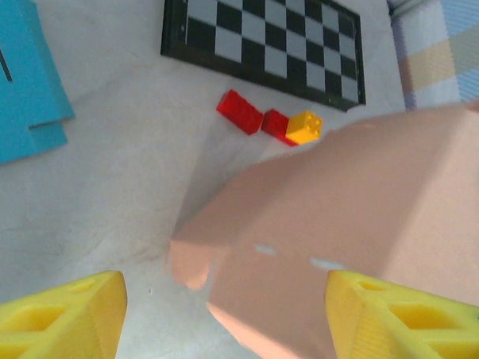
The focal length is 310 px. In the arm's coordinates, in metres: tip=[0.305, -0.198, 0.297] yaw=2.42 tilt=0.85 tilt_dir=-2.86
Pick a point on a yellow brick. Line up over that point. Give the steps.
Yellow brick: at (304, 126)
Where the gripper would land: (85, 256)
Offset right in the image ≈ 0.257 m
Offset up in the image ≈ 0.169 m
Image right, in the arm's axes = (cos(yaw), sin(yaw)) = (cos(2.42), sin(2.42)) = (-0.751, 0.661)
Image up, in the arm's axes = (-sin(yaw), cos(yaw)) = (-0.661, -0.751)
Move = offset right × image right + offset up × image up = 0.257 × (-0.751, 0.661) + 0.169 × (-0.661, -0.751) = (-0.305, 0.043) m
Goal = tip + move = (0.305, -0.198) + (-0.305, 0.043) = (0.000, -0.155) m
Distance to move = √((-0.305)² + 0.043²) = 0.308 m
Lined up before the move (within 0.02 m)? 0.308 ≥ 0.02, so no
